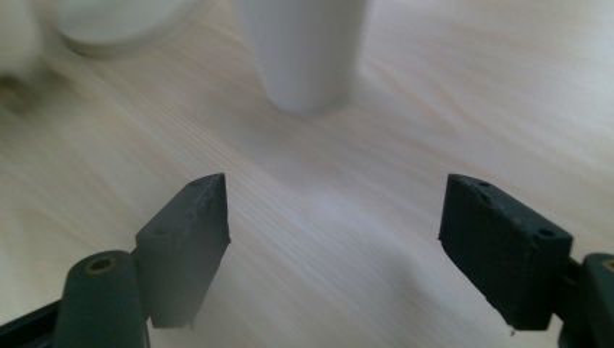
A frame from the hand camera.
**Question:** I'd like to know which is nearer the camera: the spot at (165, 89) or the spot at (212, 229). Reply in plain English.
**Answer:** The spot at (212, 229) is the nearer one.

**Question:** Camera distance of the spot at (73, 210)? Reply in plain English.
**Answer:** I'd say 15.9 centimeters.

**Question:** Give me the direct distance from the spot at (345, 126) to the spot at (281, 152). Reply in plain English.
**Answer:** roughly 3.8 centimeters

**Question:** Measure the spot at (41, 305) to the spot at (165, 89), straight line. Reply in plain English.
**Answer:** 12.9 centimeters or so.

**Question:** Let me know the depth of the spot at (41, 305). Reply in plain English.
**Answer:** The depth is 13.7 centimeters.

